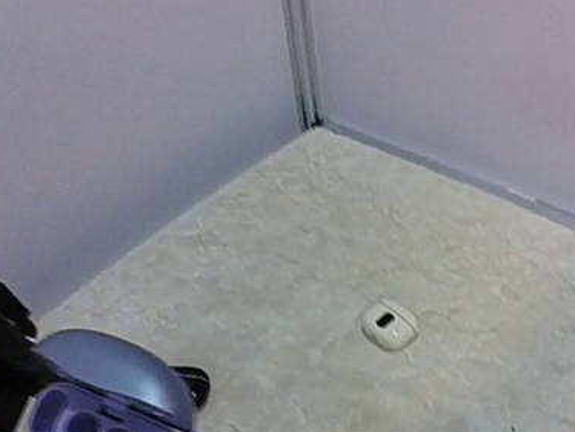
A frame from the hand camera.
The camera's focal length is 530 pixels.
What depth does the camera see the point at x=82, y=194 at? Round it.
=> 66 cm
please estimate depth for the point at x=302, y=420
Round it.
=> 45 cm
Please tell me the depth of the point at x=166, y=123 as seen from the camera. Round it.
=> 72 cm
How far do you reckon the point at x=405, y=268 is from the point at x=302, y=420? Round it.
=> 22 cm
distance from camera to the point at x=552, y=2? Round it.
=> 49 cm
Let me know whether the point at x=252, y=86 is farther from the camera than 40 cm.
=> yep
